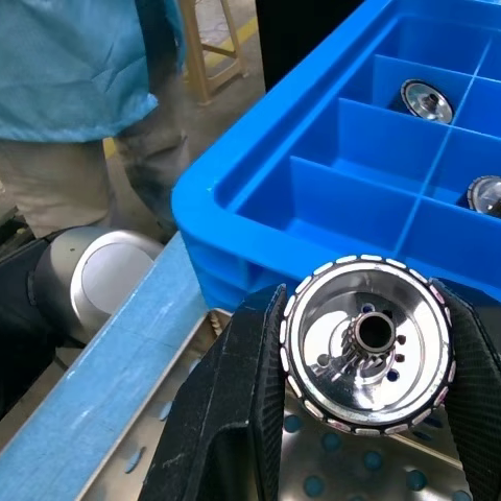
- Please work out how wide the roller is.
- Approx. 3.3cm
